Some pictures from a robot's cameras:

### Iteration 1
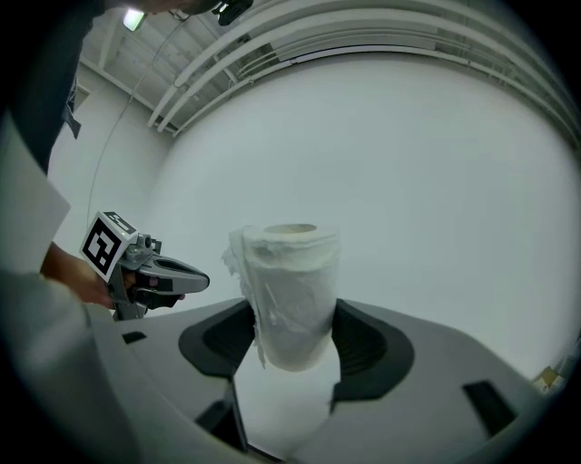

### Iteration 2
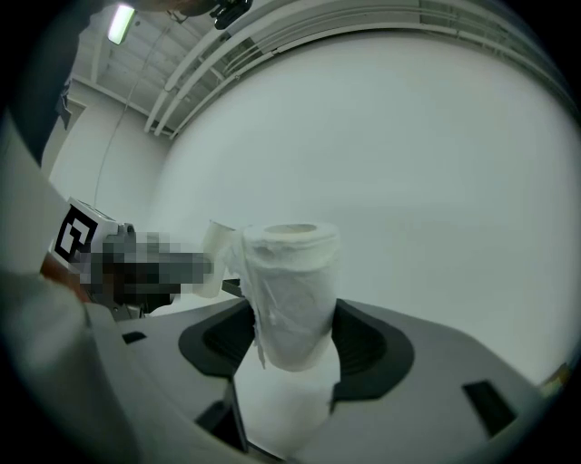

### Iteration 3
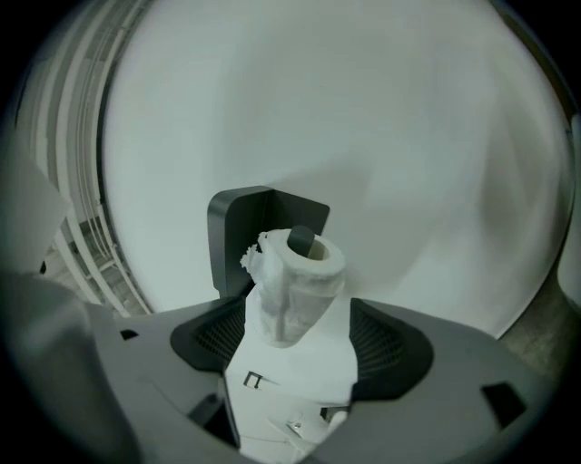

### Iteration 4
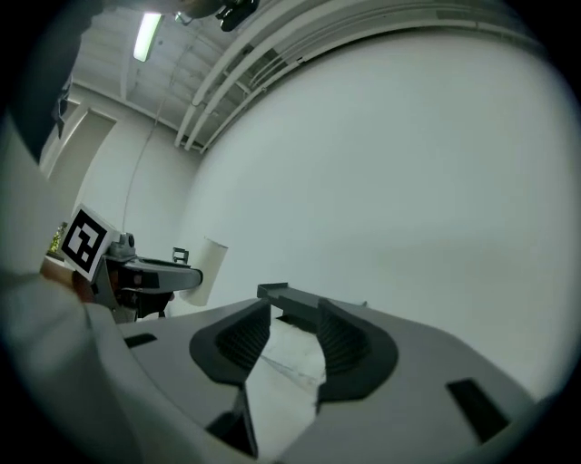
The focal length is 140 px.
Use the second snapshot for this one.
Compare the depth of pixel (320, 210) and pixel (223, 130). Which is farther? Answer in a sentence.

That would be pixel (223, 130).

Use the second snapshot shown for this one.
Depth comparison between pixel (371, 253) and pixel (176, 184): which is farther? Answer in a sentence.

Pixel (176, 184) is the farther one.

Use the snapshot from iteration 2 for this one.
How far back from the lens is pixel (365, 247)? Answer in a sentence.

It's about 9.9 inches away.

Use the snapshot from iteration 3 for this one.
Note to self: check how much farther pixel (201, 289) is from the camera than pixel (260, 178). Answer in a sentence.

Pixel (201, 289) is 6.0 inches farther back.

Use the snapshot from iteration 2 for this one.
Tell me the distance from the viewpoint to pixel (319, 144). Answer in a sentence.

It's 13.0 inches away.

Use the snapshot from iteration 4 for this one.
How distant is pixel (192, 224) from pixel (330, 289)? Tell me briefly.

approx 48.6 inches

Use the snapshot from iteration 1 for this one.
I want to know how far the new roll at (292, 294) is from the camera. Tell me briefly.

Maybe 3.1 inches.

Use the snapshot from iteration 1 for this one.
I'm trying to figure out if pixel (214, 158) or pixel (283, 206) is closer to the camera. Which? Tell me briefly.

Should be pixel (283, 206).

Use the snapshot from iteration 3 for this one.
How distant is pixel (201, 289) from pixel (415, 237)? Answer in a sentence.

They're about 20.3 inches apart.

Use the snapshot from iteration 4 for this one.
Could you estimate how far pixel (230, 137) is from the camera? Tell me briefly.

42.6 inches from the camera.

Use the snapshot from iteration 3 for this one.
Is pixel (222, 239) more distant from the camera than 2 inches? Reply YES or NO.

YES

